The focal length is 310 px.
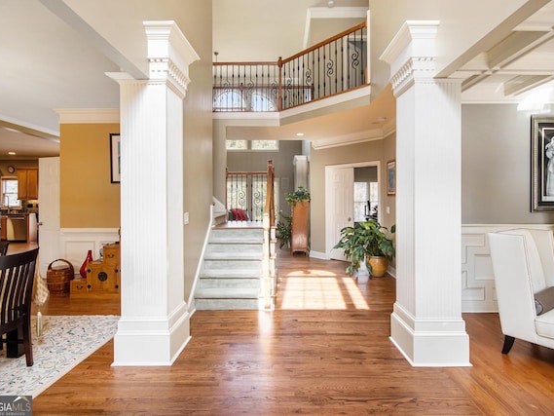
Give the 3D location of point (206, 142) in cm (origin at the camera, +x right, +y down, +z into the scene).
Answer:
(-88, -82, 393)

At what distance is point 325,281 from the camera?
5057mm

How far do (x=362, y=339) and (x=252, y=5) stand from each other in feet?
19.8

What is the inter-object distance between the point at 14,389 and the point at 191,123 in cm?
257

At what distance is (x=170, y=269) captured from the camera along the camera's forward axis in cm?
261

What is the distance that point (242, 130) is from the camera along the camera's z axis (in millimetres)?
5923

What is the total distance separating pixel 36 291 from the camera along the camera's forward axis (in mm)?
3131

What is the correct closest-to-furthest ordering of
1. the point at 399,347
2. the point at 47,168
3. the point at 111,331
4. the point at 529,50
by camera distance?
the point at 529,50 → the point at 399,347 → the point at 111,331 → the point at 47,168

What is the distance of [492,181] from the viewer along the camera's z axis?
3513 mm

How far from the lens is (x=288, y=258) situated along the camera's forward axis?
7.07 meters

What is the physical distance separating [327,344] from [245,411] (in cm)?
110

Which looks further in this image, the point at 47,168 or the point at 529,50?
the point at 47,168

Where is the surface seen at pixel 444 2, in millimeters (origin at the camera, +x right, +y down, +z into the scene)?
(1198, -1468, 2206)

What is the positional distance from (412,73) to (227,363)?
107 inches

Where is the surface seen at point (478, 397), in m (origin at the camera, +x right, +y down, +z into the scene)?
(1.33, 1.24, 2.03)

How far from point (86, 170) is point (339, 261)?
196 inches

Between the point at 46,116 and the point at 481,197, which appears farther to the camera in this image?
the point at 46,116

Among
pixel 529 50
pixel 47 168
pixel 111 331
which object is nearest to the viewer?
pixel 529 50

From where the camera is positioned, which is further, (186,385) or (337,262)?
(337,262)

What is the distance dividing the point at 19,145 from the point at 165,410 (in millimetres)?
9171

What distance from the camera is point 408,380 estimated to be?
222cm

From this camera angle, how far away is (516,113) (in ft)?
11.5

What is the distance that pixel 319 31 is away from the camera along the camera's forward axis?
20.5ft
